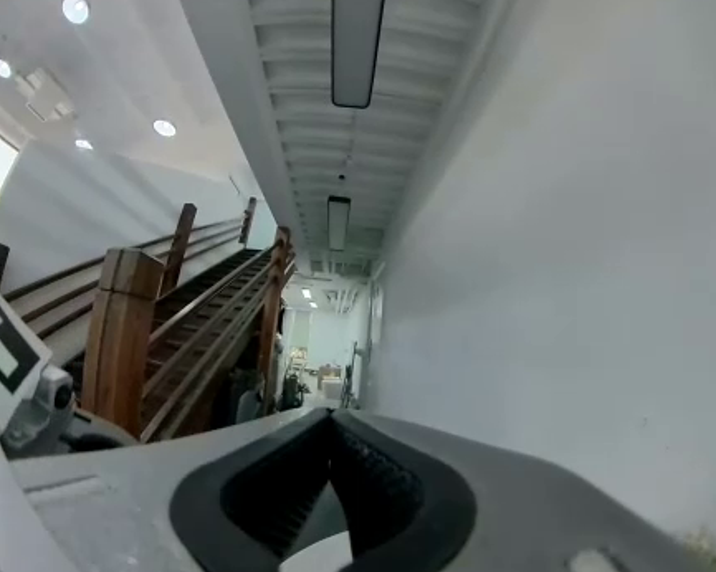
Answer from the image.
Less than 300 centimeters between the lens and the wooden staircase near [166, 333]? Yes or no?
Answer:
Yes
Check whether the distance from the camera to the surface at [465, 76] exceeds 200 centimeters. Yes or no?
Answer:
No
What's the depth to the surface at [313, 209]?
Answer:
282.8 centimeters
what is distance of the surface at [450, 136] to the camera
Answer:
125.1 centimeters
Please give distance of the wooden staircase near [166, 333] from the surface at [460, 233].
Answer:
173.6 centimeters
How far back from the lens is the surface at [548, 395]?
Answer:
50.4 centimeters
